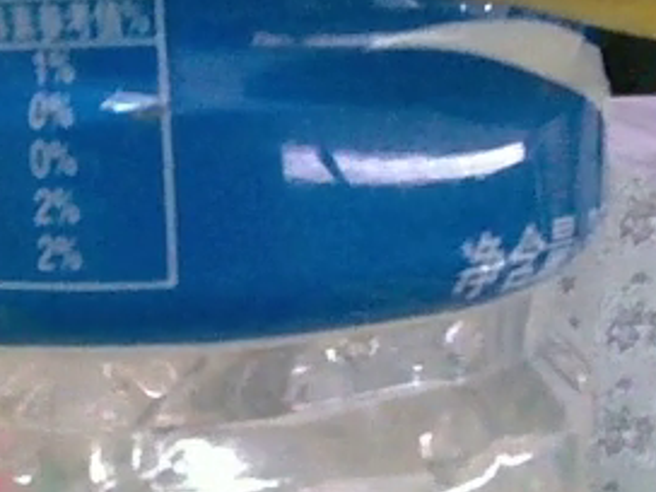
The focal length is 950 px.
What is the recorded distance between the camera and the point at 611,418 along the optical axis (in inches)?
31.24

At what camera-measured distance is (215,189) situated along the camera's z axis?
5.8cm

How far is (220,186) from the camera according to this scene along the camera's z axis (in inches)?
2.27

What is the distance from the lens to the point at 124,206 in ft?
0.187

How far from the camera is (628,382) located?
2.567 ft
